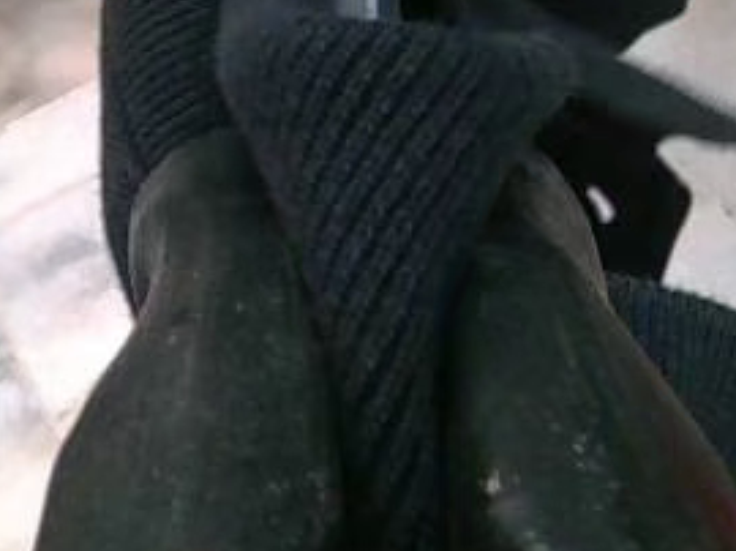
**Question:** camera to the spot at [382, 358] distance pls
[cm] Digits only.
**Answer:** 6.2

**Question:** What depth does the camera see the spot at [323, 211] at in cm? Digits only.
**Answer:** 6.4

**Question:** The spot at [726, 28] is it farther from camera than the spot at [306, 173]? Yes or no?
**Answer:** yes

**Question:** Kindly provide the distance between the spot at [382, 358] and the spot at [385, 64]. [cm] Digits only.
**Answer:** 1.7

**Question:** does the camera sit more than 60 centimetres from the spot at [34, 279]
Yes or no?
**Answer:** yes

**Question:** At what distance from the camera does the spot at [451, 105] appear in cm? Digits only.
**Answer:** 6.5

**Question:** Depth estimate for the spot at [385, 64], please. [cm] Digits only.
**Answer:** 6.4

